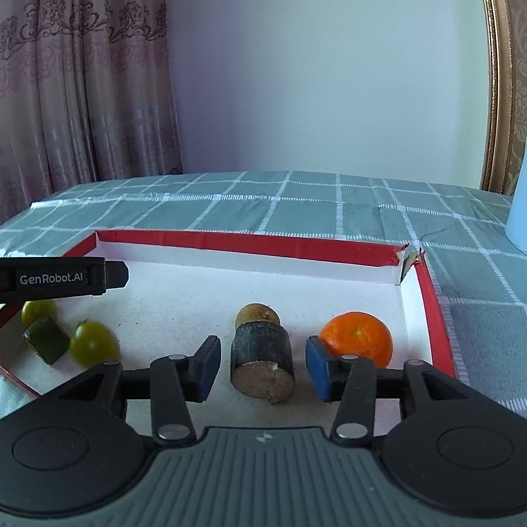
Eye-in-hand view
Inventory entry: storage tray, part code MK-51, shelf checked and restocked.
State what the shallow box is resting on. The box is resting on a checked cloth with white lines.
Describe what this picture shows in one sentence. A black two-fingered gripper reaches toward a shallow white box with a red rim, which holds several fruit- and vegetable-like items on a table with a checked cloth.
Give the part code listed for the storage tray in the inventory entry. The part code listed is MK-51.
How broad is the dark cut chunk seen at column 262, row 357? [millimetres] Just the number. 32
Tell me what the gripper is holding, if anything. Nothing, its jaws are open.
